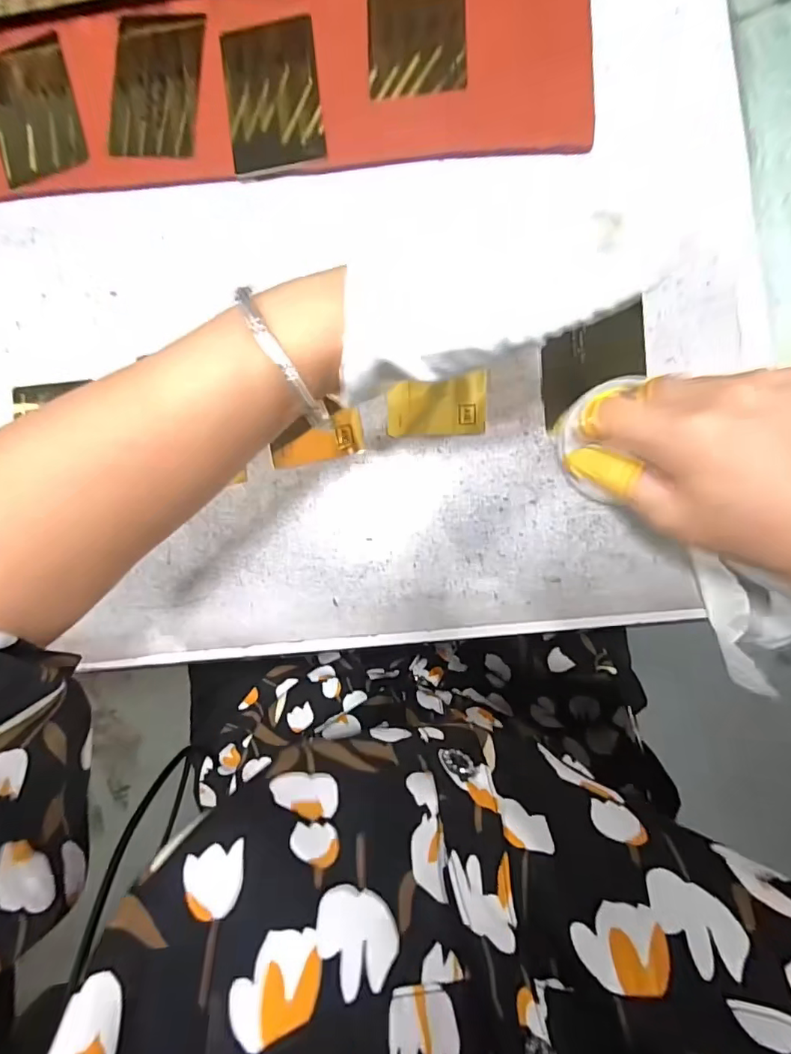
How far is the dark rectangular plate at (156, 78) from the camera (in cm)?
30.2
